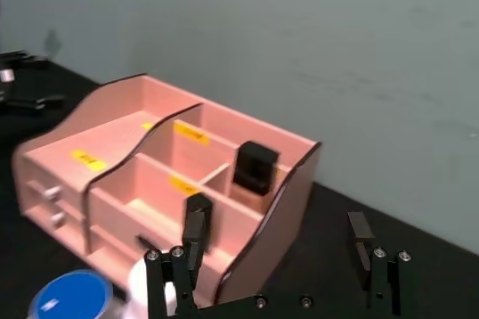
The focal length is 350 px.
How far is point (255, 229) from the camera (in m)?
0.303
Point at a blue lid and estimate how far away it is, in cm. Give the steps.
Pixel: (66, 299)
Endpoints: (34, 297), (111, 297)
Span in the image = 111 - 34 = 77 px
Physical span ≈ 5.7 cm
Distance from the camera = focal length * physical span / span in the image = 350 * 5.7 / 77 = 25.9 cm
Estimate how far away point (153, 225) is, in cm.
30.7
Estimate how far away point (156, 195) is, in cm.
37.9
